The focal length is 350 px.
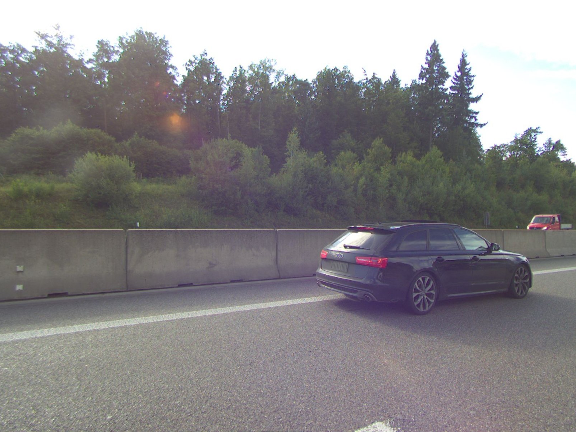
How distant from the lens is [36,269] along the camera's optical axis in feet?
20.1

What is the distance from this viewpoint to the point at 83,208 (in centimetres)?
2587

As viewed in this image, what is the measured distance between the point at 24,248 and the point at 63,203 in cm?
2178

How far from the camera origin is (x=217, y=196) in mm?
30743

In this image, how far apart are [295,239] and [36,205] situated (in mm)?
23524

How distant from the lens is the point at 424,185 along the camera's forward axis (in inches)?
1855

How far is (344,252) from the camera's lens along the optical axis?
5.73 meters

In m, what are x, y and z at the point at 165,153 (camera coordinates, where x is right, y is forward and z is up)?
(-13.54, 38.52, 6.59)

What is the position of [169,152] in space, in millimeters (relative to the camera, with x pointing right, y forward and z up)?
(-13058, 38631, 6707)

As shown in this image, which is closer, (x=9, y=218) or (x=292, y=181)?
(x=9, y=218)

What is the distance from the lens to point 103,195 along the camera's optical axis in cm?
2567

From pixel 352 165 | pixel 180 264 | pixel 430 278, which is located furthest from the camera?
pixel 352 165

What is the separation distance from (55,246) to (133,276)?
1.47 m

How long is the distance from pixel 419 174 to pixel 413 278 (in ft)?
162

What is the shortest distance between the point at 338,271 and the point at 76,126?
3489cm

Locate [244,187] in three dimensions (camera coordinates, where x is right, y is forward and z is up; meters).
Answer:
(-4.20, 33.75, 2.67)

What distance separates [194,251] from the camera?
304 inches

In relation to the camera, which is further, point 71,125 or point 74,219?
point 71,125

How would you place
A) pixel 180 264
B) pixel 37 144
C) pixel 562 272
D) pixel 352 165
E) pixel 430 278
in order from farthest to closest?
pixel 352 165 > pixel 37 144 > pixel 562 272 > pixel 180 264 > pixel 430 278

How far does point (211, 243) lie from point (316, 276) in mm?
3004

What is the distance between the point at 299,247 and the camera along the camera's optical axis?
30.3 feet

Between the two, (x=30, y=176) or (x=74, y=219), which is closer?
(x=74, y=219)

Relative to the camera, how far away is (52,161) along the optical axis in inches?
1295
